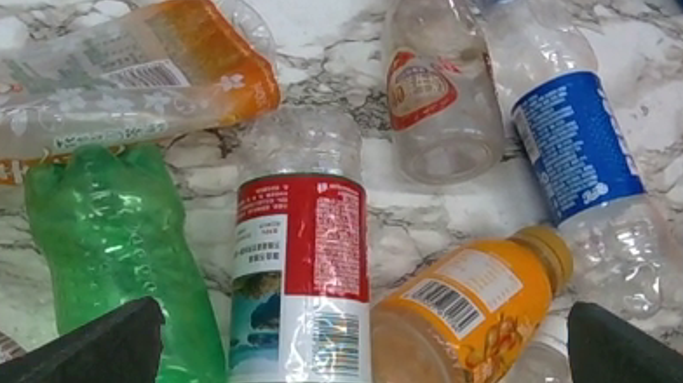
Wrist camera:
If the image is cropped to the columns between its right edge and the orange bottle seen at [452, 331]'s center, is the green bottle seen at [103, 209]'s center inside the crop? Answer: no
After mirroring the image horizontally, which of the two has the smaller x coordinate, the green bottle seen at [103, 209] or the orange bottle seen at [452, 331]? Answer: the orange bottle
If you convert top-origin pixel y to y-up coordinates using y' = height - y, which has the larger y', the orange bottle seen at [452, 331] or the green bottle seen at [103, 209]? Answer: the green bottle
